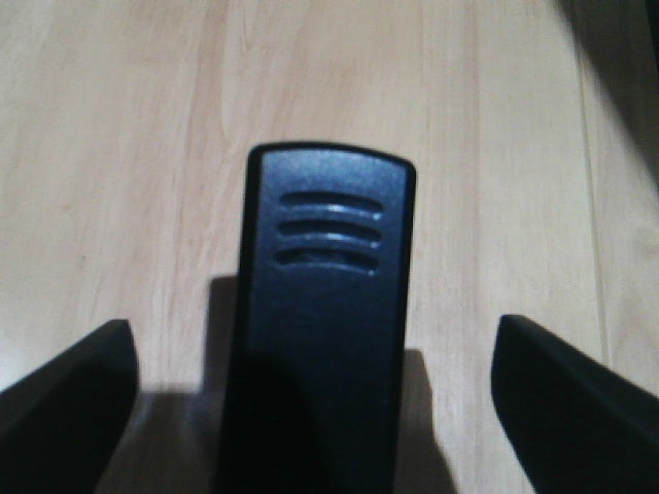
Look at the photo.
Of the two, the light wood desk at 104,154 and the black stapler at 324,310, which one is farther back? the light wood desk
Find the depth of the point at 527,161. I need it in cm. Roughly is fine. 20 cm
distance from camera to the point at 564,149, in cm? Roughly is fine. 20 cm
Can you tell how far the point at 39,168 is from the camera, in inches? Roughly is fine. 7 in
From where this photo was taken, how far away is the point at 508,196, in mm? 193 mm
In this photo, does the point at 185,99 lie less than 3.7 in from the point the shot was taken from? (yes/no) no
